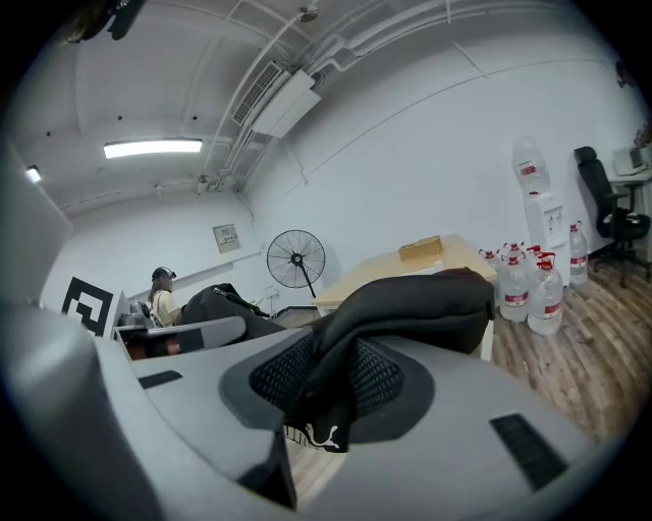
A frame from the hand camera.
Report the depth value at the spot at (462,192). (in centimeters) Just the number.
117.4
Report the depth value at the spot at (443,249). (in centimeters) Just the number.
97.3
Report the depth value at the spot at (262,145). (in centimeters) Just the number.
240.6
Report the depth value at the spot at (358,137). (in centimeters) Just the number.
162.0
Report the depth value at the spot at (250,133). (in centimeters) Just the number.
194.4
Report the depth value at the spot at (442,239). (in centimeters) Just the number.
127.0
